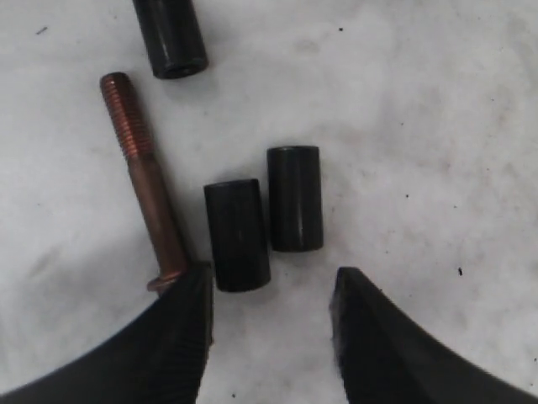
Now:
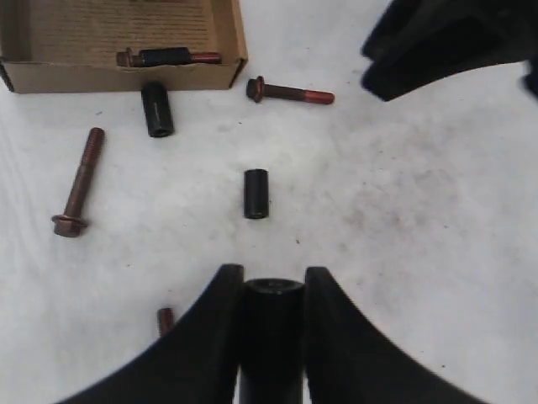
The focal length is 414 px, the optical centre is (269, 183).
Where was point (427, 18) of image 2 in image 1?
out of view
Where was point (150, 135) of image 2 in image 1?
[159, 75]
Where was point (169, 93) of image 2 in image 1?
out of view
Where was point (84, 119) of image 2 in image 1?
[12, 48]
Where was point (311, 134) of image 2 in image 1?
[478, 41]
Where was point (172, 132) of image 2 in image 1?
[204, 66]
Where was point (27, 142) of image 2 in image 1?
out of view
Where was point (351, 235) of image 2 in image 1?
out of view
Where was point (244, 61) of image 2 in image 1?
out of view
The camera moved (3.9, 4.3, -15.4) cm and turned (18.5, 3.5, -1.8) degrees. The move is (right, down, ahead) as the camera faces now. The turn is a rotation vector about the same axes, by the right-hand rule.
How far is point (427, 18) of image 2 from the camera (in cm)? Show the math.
Same point in image 1: out of view, so can't triangulate
Depth ≈ 17.8 cm
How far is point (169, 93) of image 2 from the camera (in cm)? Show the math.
Same point in image 1: out of view, so can't triangulate
Depth ≈ 31.0 cm
